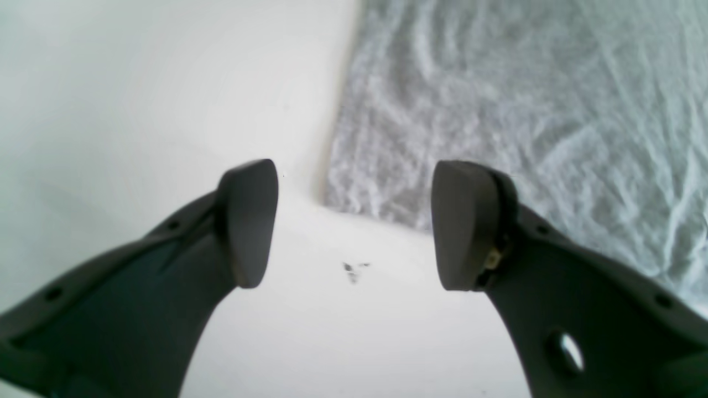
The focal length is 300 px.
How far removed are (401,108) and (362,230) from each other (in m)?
0.094

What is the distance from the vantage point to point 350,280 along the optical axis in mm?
194

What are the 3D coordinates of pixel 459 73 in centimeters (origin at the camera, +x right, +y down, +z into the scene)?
(7.6, -9.8, 22.9)

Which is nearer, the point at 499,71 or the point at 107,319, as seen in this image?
the point at 107,319

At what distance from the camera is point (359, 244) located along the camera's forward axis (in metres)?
0.199

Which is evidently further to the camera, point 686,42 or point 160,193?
point 686,42

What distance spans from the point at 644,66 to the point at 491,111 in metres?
0.163

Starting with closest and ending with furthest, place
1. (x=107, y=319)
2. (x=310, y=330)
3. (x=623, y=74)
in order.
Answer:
(x=107, y=319) < (x=310, y=330) < (x=623, y=74)

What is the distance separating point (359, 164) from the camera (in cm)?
20.9

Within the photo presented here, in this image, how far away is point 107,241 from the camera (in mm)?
185

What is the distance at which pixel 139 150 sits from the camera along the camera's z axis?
0.198 meters

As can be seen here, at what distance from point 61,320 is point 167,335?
0.024 meters

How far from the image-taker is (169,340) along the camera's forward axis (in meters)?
0.066

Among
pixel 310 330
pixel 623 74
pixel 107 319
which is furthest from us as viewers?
pixel 623 74

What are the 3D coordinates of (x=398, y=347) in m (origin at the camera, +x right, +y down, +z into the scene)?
(0.024, 0.092, 0.189)

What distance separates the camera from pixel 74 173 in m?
0.192

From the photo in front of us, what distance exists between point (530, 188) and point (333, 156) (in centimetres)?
14.6

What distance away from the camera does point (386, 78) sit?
8.78 inches

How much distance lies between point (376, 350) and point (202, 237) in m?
0.150

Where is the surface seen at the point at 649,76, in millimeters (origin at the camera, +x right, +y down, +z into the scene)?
(254, -111, 259)

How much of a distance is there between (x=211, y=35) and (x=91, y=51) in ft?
0.274

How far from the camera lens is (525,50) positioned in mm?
243
